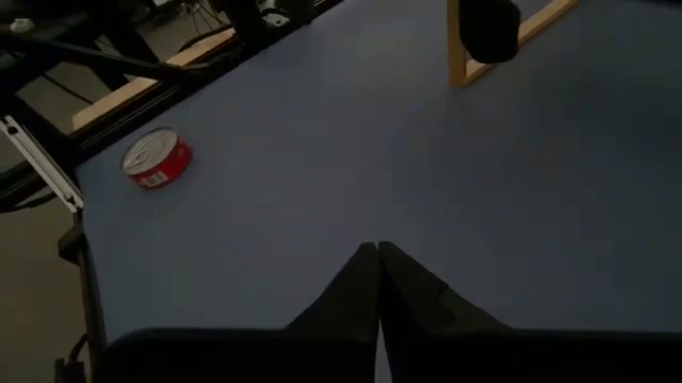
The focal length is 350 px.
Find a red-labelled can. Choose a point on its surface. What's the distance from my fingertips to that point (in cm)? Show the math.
Where the fingertips would meet: at (378, 252), depth ≈ 10.9 cm
Red-labelled can: at (157, 160), depth ≈ 44.0 cm
Ahead = object depth − fingertip depth = 44.0 − 10.9 = 33.1 cm
Right of the fingertips ≈ -24.9 cm
Down from the fingertips ≈ -6.1 cm
Straight-line distance = √(ahead² + right² + down²) = √(33.1² + (-24.9)² + (-6.1)²) = 41.9 cm
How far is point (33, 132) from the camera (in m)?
0.490
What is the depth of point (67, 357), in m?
0.329
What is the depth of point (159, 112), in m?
0.573
